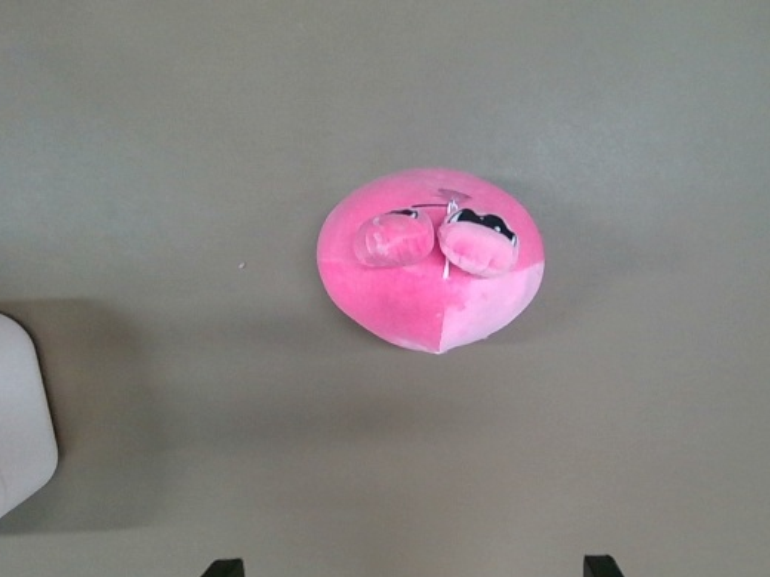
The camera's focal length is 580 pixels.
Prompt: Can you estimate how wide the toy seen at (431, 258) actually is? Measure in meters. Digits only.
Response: 0.173

